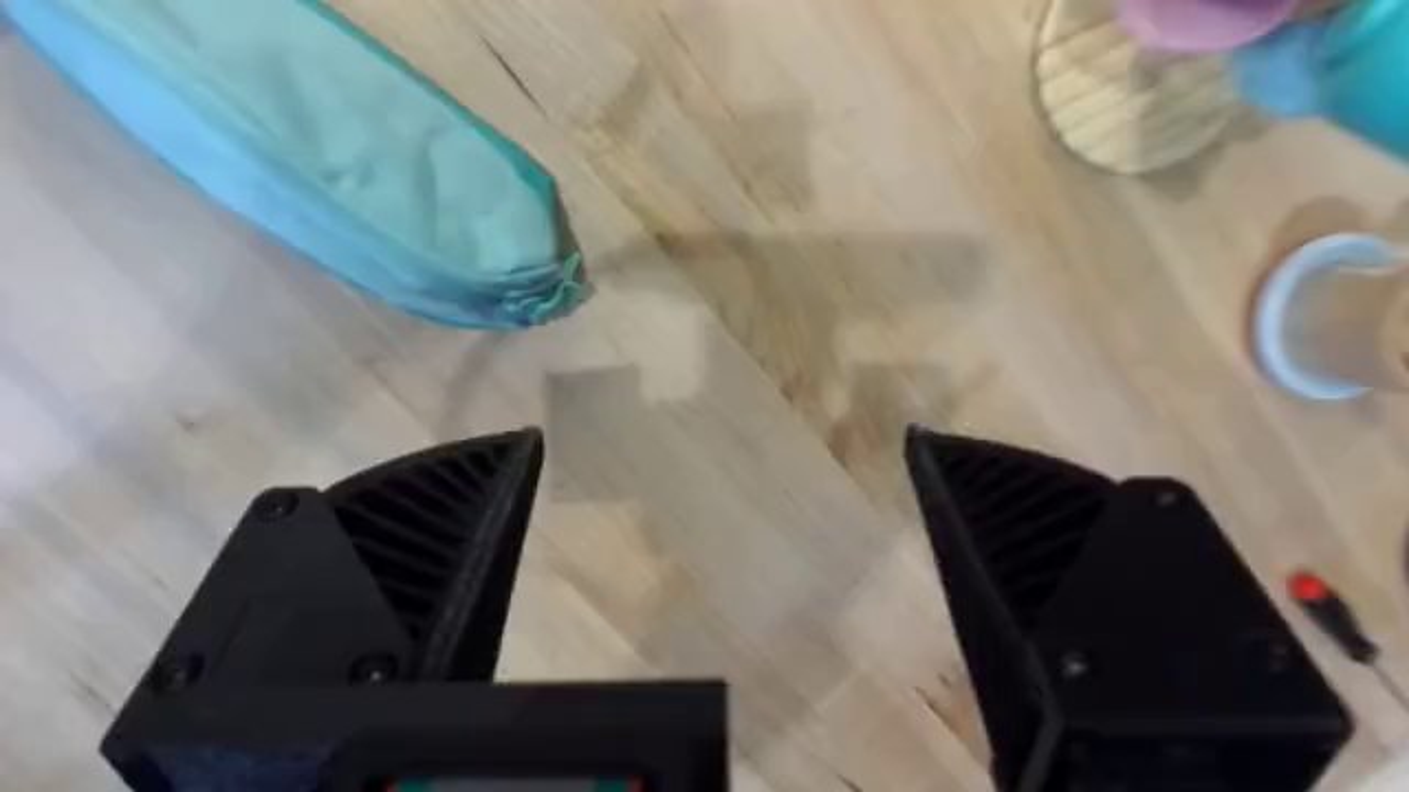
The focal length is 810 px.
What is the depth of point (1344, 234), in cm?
39.4
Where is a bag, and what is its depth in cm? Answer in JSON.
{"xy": [291, 117], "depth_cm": 26.3}
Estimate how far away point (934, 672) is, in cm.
41.8
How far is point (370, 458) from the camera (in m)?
0.368
